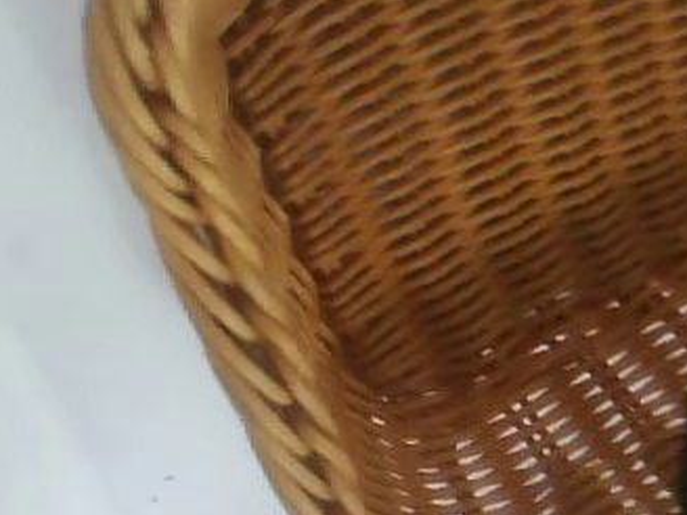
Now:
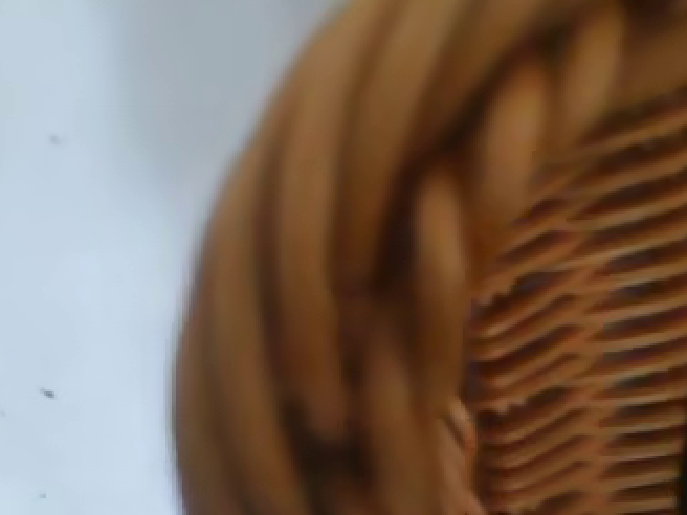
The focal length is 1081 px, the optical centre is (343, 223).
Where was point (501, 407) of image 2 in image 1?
[298, 198]
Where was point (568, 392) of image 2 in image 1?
[337, 185]
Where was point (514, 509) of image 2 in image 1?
[323, 267]
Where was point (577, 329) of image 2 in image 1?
[332, 138]
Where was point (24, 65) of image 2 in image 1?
out of view
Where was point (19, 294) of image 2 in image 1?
out of view
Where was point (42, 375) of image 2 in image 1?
out of view
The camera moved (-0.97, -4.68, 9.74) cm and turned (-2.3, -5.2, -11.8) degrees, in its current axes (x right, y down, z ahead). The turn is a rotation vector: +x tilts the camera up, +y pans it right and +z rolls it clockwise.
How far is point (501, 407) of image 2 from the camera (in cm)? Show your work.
In image 1: (298, 198)
Lens distortion: small
Corrected for the turn = (298, 198) rotated by (2.3, 5.2, 11.8) degrees = (406, 156)
Shift in y = 156 - 407 = -251 px
Pixels from centre = 156 - 223 = -67 px
Depth = (focal length × move down - pixels from centre × move ahead) / shift = (1081 × (-4.68) - (-67) × 9.74) / (-251) = (-5059.08 - (-652.58)) / (-251) = -4406.5 / (-251) = 17.6 cm
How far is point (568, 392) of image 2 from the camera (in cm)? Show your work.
In image 1: (337, 185)
Lens distortion: small
Corrected for the turn = (337, 185) rotated by (2.3, 5.2, 11.8) degrees = (447, 151)
Shift in y = 151 - 392 = -241 px
Pixels from centre = 151 - 223 = -72 px
Depth = (focal length × move down - pixels from centre × move ahead) / shift = (1081 × (-4.68) - (-72) × 9.74) / (-241) = (-5059.08 - (-701.28)) / (-241) = -4357.8 / (-241) = 18.1 cm
